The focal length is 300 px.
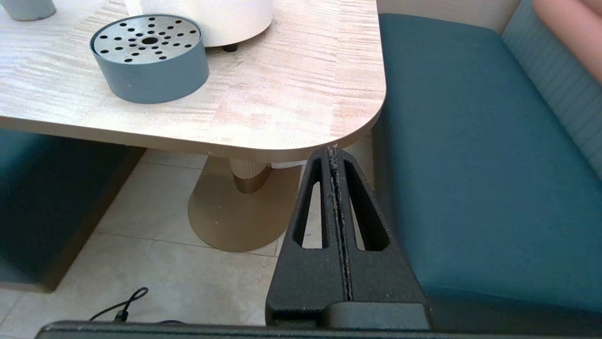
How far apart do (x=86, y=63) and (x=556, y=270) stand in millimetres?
833

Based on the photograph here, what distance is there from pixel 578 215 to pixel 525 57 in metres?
0.68

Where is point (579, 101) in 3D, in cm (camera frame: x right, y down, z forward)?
(77.4, -19.6, 81.7)

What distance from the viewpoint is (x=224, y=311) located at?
88.2 cm

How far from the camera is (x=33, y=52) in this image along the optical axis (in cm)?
37.9

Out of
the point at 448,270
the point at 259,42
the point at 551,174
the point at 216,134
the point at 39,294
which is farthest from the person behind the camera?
the point at 39,294

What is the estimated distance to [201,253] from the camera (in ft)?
3.26

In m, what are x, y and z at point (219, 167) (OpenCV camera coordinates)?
(-0.322, -0.018, 1.200)

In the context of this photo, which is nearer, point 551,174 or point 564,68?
point 551,174

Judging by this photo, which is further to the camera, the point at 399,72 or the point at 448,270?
the point at 399,72

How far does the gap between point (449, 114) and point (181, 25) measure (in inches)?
28.33

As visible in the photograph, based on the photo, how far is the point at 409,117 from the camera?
0.81m

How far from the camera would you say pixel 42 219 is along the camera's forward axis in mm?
806

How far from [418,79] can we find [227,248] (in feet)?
2.66

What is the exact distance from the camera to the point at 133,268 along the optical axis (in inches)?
37.95

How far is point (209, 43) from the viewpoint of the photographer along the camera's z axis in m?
0.40

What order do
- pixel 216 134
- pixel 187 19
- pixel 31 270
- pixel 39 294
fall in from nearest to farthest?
pixel 216 134, pixel 187 19, pixel 31 270, pixel 39 294

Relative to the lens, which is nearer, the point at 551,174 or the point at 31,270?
the point at 551,174

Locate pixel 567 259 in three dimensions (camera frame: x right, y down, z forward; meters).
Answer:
(0.512, 0.166, 0.565)

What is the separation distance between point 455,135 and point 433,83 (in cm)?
23.0

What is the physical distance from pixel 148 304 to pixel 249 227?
1.226ft

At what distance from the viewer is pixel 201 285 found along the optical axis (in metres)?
0.93

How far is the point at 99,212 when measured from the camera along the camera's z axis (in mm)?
1049
